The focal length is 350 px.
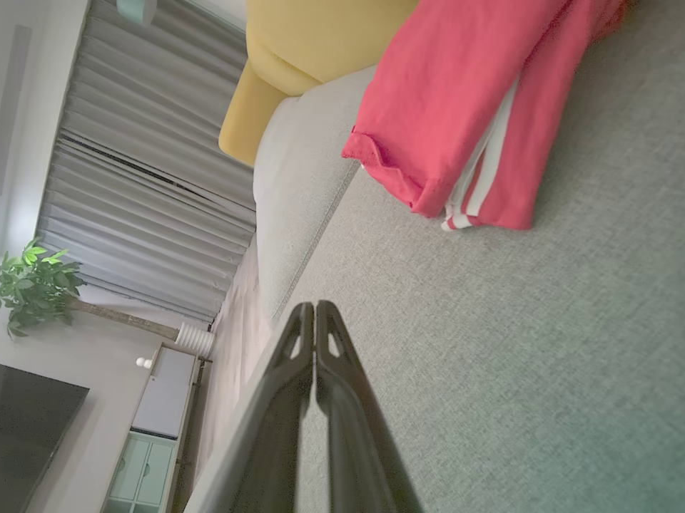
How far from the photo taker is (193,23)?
3085 millimetres

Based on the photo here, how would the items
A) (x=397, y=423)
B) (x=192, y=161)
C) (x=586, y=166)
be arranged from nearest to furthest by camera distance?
1. (x=586, y=166)
2. (x=397, y=423)
3. (x=192, y=161)

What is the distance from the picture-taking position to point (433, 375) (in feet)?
0.587

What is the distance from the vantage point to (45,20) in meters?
2.765

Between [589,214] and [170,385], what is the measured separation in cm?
302.7

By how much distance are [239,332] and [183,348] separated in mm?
953

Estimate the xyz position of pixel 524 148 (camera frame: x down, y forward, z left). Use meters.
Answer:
(-0.047, 0.165, -0.079)

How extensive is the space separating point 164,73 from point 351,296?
12.179ft

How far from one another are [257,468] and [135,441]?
2.657 m

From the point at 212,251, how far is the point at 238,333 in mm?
1586

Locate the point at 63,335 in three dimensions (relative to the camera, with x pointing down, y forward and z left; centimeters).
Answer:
(71.2, 288.3, 252.8)

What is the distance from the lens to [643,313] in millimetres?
120

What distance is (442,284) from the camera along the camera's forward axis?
7.85 inches

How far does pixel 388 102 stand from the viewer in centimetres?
23.9

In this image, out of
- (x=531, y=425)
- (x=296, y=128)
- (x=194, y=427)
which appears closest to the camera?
(x=531, y=425)

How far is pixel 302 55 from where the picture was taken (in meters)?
1.156

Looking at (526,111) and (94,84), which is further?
(94,84)

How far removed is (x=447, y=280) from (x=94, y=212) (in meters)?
4.186

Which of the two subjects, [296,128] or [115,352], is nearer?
[296,128]

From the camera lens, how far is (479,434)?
148 millimetres

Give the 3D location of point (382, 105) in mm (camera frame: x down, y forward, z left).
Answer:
(-100, 244, -26)

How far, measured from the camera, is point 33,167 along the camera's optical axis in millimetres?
3112

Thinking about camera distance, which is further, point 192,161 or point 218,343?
point 192,161
